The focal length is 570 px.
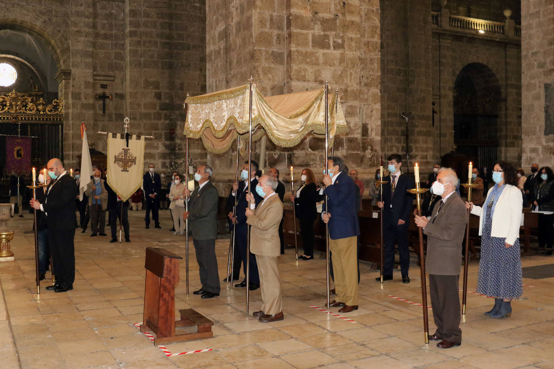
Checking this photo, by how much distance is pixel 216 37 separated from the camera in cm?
1213

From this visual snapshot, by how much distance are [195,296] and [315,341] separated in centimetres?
227

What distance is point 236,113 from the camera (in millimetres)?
6566

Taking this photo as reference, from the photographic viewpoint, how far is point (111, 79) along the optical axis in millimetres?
19219

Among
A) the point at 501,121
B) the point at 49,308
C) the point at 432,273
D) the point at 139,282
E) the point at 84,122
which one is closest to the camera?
the point at 432,273

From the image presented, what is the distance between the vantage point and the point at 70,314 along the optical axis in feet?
20.1

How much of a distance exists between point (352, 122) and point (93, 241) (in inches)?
234

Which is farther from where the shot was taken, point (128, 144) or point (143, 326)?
point (128, 144)

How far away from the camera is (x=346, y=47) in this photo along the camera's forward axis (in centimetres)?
1127

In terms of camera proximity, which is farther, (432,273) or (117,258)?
(117,258)

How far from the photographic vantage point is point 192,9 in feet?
64.0

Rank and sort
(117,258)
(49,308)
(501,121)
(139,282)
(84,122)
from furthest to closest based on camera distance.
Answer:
(501,121)
(84,122)
(117,258)
(139,282)
(49,308)

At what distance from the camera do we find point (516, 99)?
25.5 m

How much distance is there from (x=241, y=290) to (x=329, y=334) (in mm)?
2194

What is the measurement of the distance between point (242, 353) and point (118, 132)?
51.5ft

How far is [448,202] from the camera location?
16.2 ft

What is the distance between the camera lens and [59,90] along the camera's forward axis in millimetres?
19562

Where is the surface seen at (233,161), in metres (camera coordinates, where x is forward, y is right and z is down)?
(11.65, -0.89, -0.48)

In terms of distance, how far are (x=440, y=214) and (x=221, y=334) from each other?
231 centimetres

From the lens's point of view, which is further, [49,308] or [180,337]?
[49,308]

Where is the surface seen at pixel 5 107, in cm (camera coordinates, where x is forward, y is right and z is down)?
(1814, -872, -246)

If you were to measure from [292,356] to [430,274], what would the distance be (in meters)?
1.40

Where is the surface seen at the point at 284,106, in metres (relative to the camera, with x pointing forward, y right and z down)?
(7.24, 0.10, -1.00)
